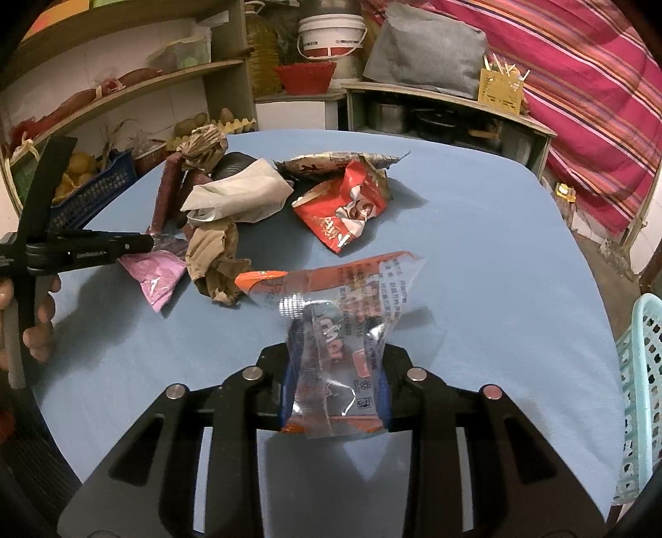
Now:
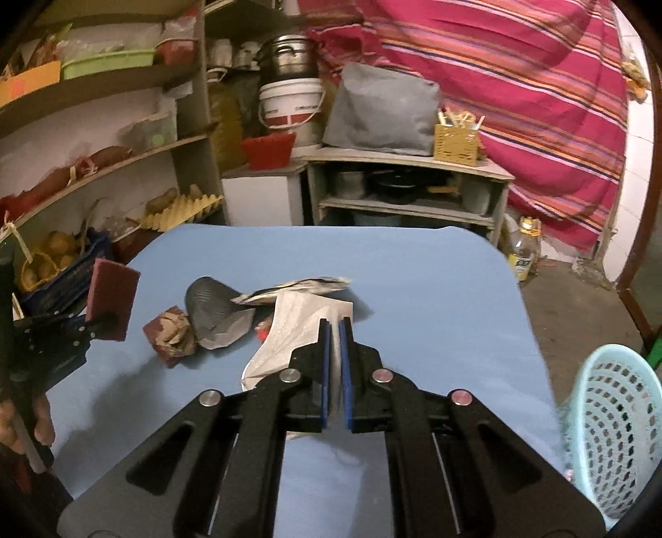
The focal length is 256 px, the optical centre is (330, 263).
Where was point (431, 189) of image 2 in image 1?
[472, 132]
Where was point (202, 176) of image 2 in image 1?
[235, 101]
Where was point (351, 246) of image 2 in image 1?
[397, 149]
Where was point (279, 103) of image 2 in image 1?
[319, 35]
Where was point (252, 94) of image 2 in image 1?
[290, 28]
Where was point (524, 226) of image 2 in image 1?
[561, 190]
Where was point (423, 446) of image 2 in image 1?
on the gripper
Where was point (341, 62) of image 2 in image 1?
[385, 3]
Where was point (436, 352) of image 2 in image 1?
[496, 249]
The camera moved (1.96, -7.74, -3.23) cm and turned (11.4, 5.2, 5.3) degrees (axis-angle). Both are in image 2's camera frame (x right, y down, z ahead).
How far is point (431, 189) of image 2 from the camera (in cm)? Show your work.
Match in image 1: (472, 132)
Lens distortion: too large to triangulate
Depth ≈ 89.8 cm
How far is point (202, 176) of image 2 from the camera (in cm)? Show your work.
Match in image 1: (235, 101)
Lens distortion: too large to triangulate
Depth ≈ 91.0 cm
